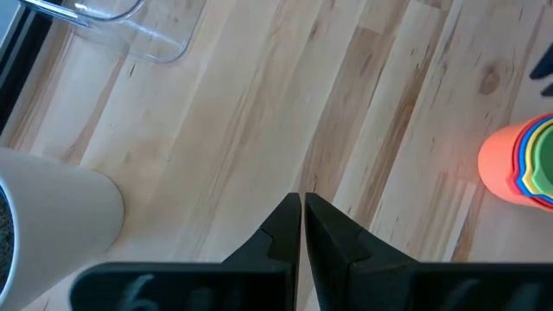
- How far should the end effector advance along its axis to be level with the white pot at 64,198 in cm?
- 8.4 cm
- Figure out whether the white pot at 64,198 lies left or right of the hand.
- Left
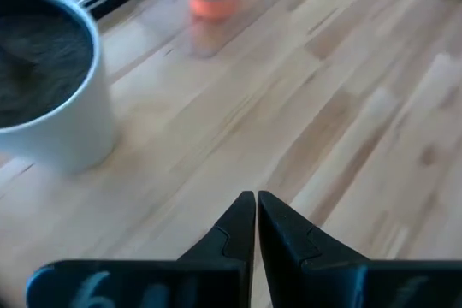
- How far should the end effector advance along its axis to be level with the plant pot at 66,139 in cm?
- 11.8 cm
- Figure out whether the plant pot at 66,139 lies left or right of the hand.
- Left
